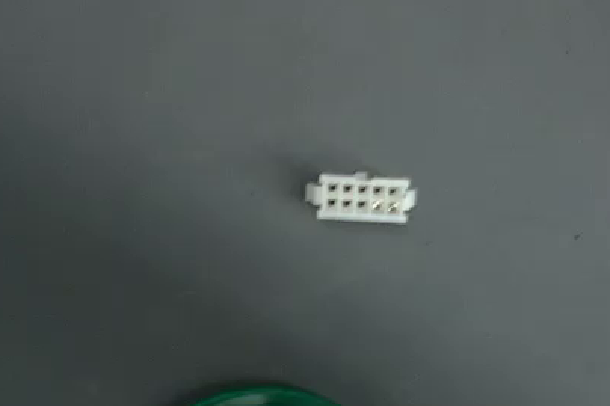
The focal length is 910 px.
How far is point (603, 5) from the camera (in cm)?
27.0
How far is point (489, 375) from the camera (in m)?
0.281
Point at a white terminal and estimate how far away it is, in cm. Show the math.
Pixel: (345, 198)
Edge pixels: (305, 194), (415, 200)
Size in the image = √((415 - 305)² + (200 - 194)²) = 110 px
Actual size ≈ 3.1 cm
Depth = focal length × actual size / size in the image = 910 × 3.1 / 110 = 25.6 cm
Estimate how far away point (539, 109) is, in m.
0.272
